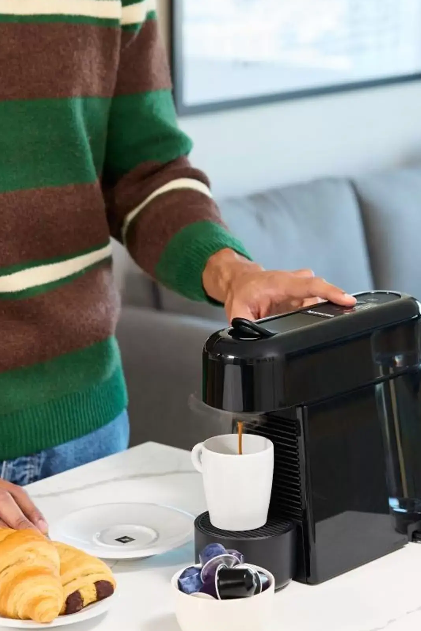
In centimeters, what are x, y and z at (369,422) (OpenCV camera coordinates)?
(16, 11, 139)

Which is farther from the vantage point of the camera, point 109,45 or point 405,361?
point 109,45

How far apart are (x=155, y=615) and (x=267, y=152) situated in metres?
2.96

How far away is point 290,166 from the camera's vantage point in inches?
165

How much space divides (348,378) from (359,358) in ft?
0.08

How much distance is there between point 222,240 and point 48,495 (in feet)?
1.39

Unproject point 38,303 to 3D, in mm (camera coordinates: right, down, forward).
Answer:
(-224, -16, 1764)

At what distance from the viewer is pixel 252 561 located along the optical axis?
130cm

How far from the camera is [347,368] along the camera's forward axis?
1.36 meters

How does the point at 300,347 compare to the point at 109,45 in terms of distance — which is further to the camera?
the point at 109,45

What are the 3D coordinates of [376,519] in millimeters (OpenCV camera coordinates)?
(171, 211, 1394)

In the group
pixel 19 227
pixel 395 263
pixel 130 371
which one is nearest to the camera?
pixel 19 227

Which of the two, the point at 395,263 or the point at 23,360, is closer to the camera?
the point at 23,360

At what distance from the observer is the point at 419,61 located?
4644 millimetres

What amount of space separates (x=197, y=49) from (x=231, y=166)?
0.37 meters

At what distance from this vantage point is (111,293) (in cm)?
190

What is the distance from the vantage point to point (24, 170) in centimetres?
172

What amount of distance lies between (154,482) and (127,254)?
182 centimetres

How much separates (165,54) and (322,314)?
824mm

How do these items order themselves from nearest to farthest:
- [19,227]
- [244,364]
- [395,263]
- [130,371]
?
1. [244,364]
2. [19,227]
3. [130,371]
4. [395,263]

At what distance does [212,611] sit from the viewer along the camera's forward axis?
1165 millimetres

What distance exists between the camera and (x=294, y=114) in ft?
13.7

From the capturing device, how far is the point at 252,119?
4.03m
